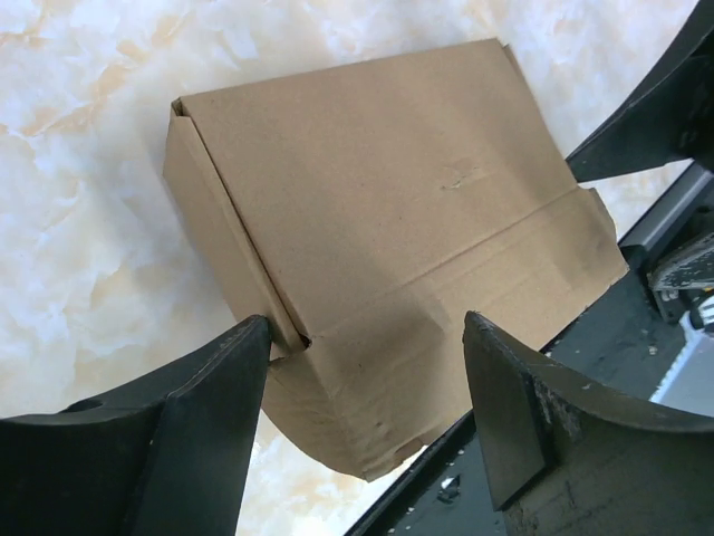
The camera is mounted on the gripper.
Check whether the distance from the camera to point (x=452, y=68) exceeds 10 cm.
yes
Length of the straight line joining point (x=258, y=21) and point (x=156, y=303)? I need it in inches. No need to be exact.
6 in
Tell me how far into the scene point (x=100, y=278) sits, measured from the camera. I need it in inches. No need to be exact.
7 in
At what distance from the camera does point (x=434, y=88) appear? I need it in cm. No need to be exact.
20 cm
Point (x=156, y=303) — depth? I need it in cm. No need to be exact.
19 cm
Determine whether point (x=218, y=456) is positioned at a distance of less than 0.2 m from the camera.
yes
